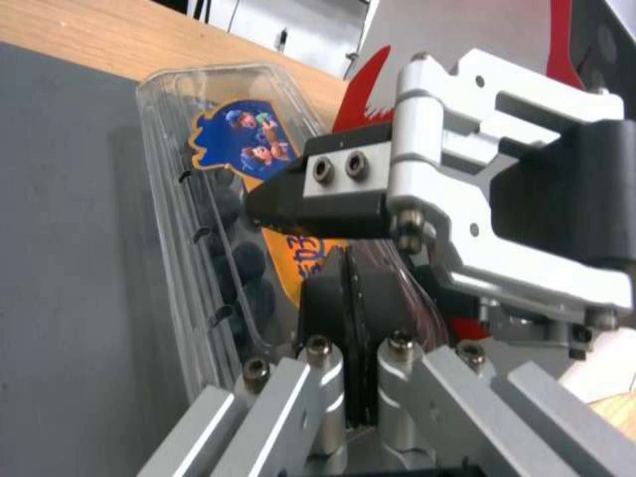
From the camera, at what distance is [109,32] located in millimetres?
295

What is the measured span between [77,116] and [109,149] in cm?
3.1

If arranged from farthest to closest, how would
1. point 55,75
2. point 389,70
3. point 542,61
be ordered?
1. point 389,70
2. point 55,75
3. point 542,61

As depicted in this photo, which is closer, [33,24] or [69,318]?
[69,318]

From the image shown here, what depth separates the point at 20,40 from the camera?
0.227 m

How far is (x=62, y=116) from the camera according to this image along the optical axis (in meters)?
0.190

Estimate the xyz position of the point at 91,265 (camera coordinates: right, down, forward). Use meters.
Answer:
(-0.096, 0.007, 0.136)

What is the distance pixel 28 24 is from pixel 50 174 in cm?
16.2

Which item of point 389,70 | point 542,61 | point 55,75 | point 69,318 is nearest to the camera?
point 69,318

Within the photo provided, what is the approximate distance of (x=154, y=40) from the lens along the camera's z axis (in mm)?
323

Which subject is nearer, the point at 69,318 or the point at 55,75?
the point at 69,318

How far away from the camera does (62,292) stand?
125mm

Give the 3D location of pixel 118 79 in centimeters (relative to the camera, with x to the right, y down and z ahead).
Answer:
(-15.1, -9.5, 24.4)

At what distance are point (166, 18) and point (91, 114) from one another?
231mm

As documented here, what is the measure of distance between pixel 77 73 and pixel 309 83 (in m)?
0.281

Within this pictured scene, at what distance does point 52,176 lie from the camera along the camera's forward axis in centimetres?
15.8

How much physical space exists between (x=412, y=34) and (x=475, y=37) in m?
0.061

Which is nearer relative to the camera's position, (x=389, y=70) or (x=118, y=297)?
(x=118, y=297)

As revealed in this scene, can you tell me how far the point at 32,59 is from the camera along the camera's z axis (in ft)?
0.701

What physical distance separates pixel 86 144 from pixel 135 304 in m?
0.094

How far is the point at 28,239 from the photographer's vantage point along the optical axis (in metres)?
0.131

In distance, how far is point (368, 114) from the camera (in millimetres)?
302

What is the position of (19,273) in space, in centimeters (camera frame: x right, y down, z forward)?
(-11.5, 0.9, 12.3)
